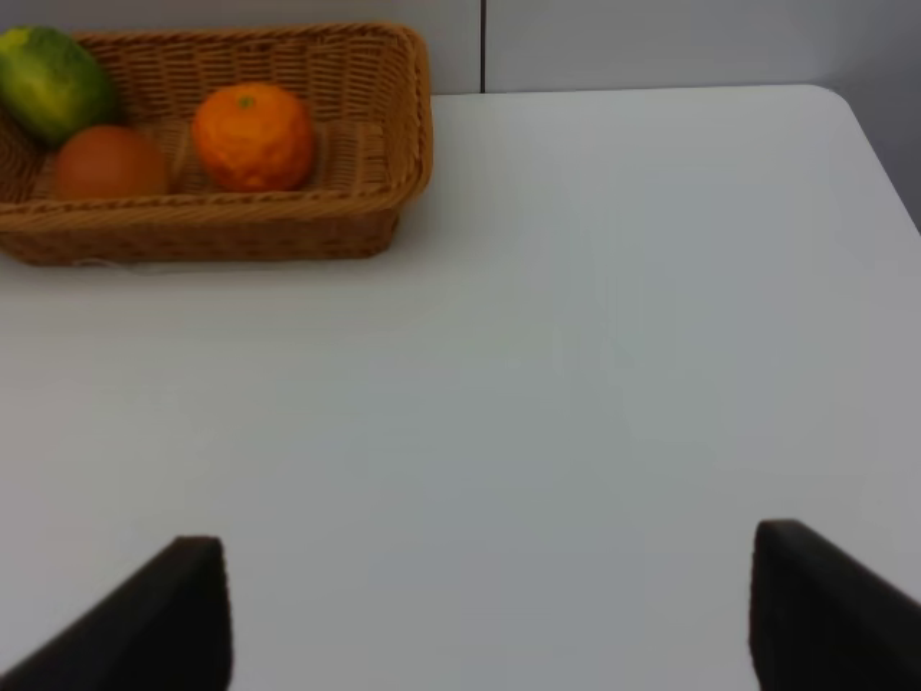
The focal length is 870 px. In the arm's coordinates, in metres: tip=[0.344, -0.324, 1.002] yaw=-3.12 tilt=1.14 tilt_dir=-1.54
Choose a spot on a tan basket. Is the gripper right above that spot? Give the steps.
Tan basket: pixel (218, 216)
Where the gripper would land: below the picture
Gap right in the picture ≈ -0.131 m
Gap up in the picture ≈ 0.326 m
Picture right, in the arm's axes = (cos(yaw), sin(yaw)) = (cos(-3.12), sin(-3.12)) = (-1.000, -0.022)
Picture up, in the arm's axes = (-sin(yaw), cos(yaw)) = (0.022, -1.000)
Move = gap right × picture right + gap up × picture up = -0.131 × (-1.000, -0.022) + 0.326 × (0.022, -1.000) = (0.138, -0.323) m
Goal = tip + move = (0.344, -0.324) + (0.138, -0.323) = (0.482, -0.647) m
Distance to move = √(0.138² + (-0.323)²) = 0.351 m
Lined up (within 0.02 m)? 0.351 ≥ 0.02, so no
